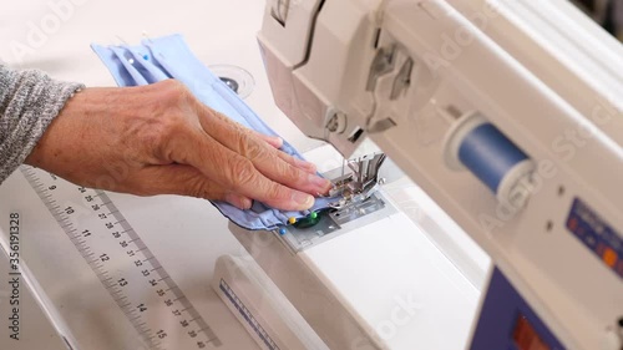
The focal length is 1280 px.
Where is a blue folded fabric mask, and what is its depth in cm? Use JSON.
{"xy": [211, 95], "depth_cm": 104.7}
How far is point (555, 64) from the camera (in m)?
0.713
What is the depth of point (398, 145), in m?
0.787
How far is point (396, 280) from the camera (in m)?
0.920
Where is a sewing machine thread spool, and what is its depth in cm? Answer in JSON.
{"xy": [489, 157], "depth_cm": 70.9}
